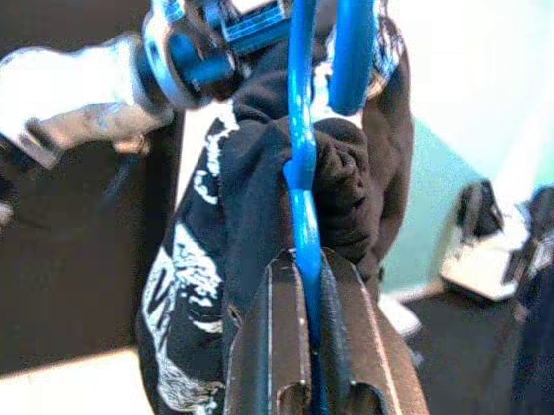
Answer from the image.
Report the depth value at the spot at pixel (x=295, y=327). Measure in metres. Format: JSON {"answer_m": 0.071}
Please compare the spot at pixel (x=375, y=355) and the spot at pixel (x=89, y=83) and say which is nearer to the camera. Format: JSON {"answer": "spot at pixel (x=375, y=355)"}
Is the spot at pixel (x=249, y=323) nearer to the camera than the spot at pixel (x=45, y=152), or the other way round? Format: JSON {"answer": "spot at pixel (x=249, y=323)"}
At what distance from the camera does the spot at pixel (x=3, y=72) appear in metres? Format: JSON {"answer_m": 0.262}
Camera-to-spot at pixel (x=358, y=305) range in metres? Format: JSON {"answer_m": 0.077}
